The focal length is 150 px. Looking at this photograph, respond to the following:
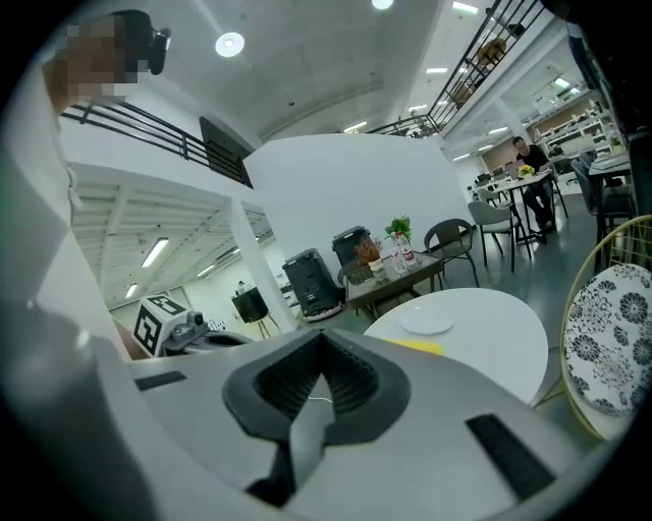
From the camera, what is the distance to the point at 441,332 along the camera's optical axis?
0.317 meters

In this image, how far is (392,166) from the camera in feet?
8.159

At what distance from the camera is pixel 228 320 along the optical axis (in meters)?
4.243

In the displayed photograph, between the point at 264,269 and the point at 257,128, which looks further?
the point at 257,128

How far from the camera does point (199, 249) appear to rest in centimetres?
360.4

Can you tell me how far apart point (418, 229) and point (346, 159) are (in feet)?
6.066

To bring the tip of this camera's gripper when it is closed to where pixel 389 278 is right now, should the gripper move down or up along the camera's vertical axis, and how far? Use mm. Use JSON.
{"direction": "down", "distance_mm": 86}

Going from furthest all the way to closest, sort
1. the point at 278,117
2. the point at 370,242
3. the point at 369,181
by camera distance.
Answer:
the point at 278,117
the point at 369,181
the point at 370,242

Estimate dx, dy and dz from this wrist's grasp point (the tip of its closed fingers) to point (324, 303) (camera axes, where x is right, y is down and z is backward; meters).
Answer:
(0.003, 0.672, -2.161)

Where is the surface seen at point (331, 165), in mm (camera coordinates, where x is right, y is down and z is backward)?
(130, -1725, -2678)

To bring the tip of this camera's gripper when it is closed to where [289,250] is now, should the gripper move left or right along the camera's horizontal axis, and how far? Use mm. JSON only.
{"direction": "left", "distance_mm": 687}

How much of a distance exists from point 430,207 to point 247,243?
3.239 meters

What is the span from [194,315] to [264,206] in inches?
129.19

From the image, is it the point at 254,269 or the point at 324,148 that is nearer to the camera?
the point at 254,269

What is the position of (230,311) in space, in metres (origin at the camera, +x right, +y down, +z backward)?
(-3.028, 1.808, -4.359)

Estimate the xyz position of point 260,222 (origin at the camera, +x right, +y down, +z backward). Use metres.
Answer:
(-1.841, -0.962, -4.160)

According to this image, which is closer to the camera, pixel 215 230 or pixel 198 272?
pixel 215 230

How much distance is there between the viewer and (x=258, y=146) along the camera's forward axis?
4.294m

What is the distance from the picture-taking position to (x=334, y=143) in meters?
2.637

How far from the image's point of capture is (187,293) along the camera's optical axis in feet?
15.062

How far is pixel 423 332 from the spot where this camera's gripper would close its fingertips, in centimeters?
39.7

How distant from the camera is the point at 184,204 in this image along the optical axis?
188.5 cm

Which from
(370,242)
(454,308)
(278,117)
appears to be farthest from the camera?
(278,117)

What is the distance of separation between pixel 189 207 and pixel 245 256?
131.9 centimetres

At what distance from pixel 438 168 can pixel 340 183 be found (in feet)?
6.511

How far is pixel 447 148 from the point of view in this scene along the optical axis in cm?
341.1

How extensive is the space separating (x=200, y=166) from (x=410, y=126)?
228.96 inches
